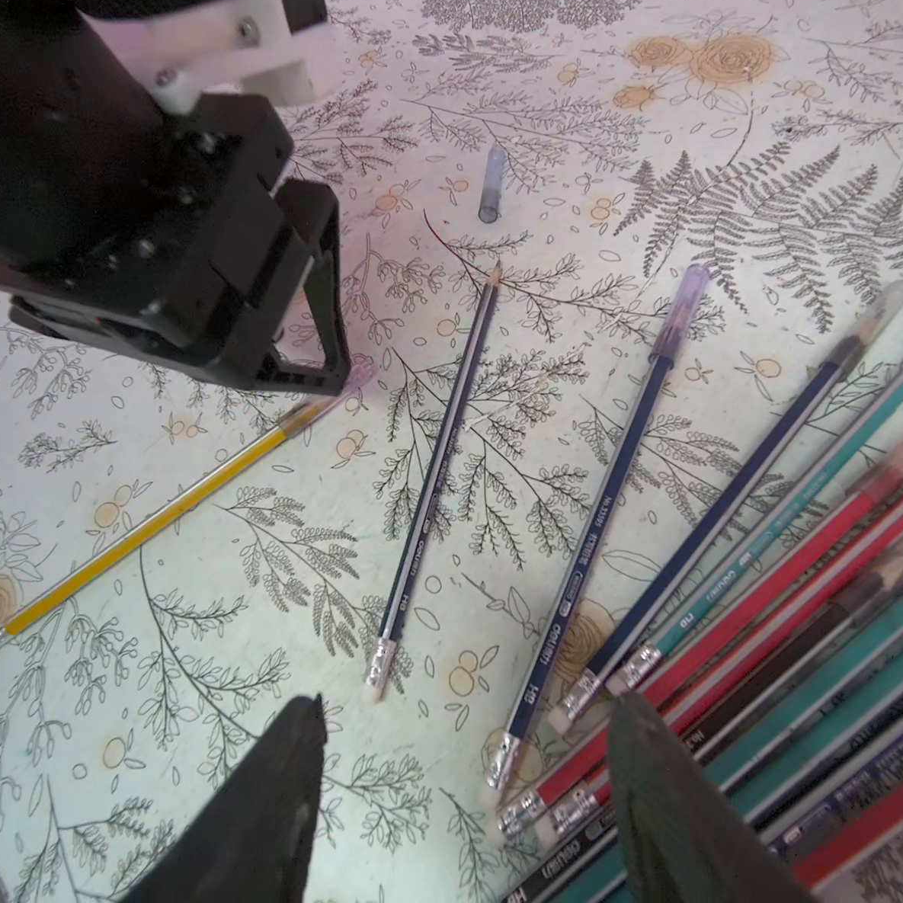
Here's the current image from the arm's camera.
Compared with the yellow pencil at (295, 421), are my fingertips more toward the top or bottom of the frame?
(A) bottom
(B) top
(A)
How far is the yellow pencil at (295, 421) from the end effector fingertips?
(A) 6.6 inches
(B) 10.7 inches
(A)
